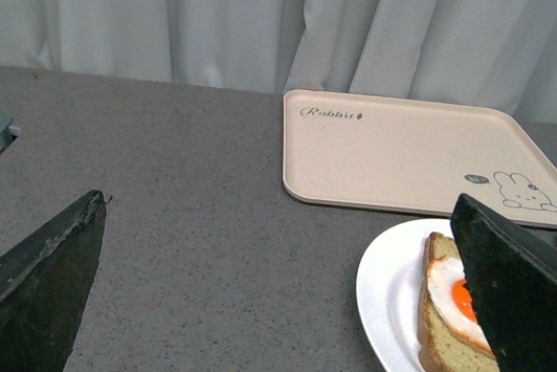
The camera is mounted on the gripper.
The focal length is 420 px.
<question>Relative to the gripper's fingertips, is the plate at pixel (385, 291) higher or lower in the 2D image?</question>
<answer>Lower.</answer>
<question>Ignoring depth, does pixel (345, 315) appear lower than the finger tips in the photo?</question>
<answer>Yes.</answer>
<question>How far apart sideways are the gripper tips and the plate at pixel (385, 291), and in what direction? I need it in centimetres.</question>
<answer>12.8 centimetres right.</answer>
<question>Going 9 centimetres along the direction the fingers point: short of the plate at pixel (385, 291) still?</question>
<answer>Yes.</answer>
